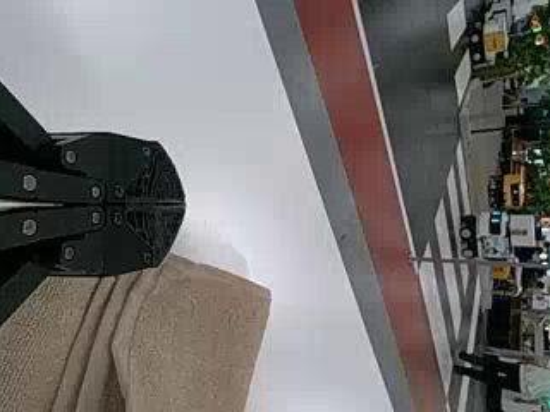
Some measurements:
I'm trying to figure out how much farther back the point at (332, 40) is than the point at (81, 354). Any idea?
209 cm.
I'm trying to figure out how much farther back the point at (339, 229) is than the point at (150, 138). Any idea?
203 cm.
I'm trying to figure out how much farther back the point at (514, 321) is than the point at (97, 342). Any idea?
798 cm.
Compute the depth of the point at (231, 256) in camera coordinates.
41 cm.
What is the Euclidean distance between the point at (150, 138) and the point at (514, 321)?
1020 cm.
